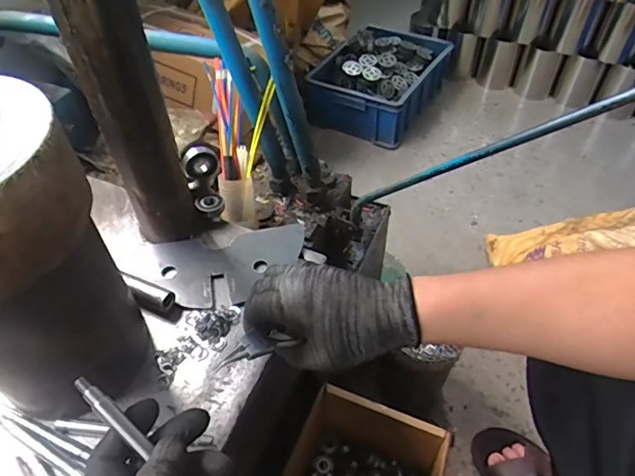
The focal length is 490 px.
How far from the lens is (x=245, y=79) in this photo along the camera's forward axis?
596 millimetres

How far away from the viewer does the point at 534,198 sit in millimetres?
1285

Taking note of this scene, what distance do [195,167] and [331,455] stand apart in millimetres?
515

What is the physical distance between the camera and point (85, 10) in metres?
0.364

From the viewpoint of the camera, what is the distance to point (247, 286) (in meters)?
0.512

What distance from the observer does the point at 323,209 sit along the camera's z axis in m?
0.721

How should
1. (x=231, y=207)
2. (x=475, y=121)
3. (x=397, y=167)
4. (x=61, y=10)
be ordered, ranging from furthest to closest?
(x=475, y=121) → (x=397, y=167) → (x=231, y=207) → (x=61, y=10)

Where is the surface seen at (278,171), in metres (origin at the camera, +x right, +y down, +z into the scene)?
(-0.056, -0.097, 0.703)

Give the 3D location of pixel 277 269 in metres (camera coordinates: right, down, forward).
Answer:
(-0.037, 0.030, 0.457)

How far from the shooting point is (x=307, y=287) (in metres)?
0.415

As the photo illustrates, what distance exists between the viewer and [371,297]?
1.375 feet

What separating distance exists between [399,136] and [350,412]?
0.889 metres

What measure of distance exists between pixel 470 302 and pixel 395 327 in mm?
65

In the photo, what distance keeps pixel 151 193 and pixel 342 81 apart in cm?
101.9

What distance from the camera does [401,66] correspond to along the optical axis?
4.832ft

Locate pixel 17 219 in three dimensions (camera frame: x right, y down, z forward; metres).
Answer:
(-0.166, -0.010, 0.269)

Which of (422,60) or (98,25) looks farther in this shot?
(422,60)

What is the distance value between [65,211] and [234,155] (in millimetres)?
358

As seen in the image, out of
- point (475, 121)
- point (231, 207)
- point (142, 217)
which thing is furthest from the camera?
point (475, 121)

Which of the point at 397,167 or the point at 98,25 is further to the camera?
the point at 397,167

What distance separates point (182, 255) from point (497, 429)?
628 mm

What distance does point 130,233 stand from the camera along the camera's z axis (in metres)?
0.576
